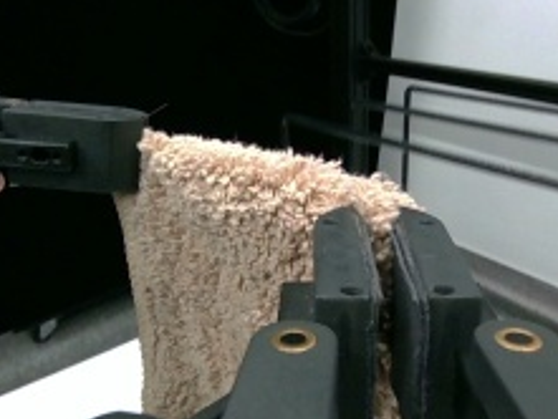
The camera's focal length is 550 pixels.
1. Guess how far the spot at [546, 220] is from the lens.
about 1.5 metres
2. Estimate the real-world distance between the spot at [49, 21] and the spot at [546, 220].
about 1.3 metres
3. How much distance separates the camera from the spot at [498, 129]?
about 1.5 metres
